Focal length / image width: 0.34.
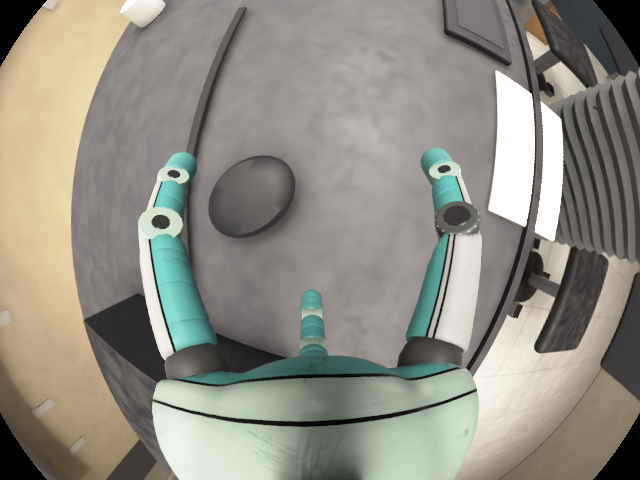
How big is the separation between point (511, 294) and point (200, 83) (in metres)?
0.578

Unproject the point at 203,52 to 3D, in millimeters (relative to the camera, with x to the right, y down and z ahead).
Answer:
(-196, -315, 235)

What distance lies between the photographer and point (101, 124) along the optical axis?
273 millimetres

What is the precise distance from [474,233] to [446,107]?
0.261 metres

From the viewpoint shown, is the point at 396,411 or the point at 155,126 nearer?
the point at 396,411

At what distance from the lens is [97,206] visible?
301mm

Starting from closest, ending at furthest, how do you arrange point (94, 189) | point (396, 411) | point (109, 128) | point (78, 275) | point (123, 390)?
point (396, 411), point (123, 390), point (109, 128), point (94, 189), point (78, 275)

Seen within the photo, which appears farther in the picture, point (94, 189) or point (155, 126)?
point (94, 189)

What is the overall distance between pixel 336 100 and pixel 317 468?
11.74 inches

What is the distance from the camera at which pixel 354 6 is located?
0.661 feet

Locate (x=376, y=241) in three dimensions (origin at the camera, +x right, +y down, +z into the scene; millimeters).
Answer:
(68, 2, 257)

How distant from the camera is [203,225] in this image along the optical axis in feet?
0.907

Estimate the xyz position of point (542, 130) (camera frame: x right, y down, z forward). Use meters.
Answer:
(0.360, -0.177, 0.189)

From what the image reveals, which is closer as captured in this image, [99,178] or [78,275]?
[99,178]

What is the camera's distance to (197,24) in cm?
22.4

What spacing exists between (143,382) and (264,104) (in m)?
0.396

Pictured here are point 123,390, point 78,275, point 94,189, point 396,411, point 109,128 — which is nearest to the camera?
point 396,411

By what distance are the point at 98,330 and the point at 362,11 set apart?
62.5 centimetres

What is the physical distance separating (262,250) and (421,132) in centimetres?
25.2

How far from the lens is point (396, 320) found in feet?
0.885

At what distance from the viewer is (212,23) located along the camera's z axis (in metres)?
0.223

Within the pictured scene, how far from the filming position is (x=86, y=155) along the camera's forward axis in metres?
0.289

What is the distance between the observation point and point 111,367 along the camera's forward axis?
18.2 cm
